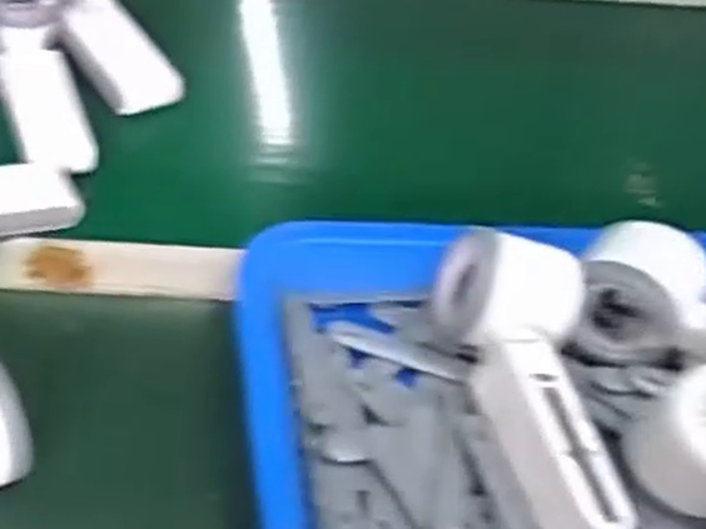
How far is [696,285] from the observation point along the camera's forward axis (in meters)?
0.557

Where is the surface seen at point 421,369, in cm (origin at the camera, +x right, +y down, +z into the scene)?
(3.1, 5.4, 52.8)

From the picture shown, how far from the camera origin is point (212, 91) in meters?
2.094

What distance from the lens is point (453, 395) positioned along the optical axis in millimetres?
517

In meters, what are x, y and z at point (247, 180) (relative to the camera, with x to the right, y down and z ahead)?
(-0.258, -0.198, 2.346)

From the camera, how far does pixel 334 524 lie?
45.2 centimetres

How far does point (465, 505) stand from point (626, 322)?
136mm

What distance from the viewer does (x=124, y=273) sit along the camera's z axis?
21.69 inches

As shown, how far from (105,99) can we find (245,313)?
22.4 centimetres

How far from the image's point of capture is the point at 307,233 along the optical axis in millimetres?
552

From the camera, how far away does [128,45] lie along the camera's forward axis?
25.83 inches

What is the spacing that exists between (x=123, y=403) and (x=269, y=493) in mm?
92

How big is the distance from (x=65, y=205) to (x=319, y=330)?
0.533 ft

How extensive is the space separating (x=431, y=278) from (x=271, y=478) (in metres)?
0.167

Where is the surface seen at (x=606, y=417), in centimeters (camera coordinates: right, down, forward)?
(11.9, 7.7, 53.7)

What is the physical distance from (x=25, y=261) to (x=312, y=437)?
0.187m

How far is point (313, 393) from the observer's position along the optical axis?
1.634ft

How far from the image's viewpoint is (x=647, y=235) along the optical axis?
55.7 cm
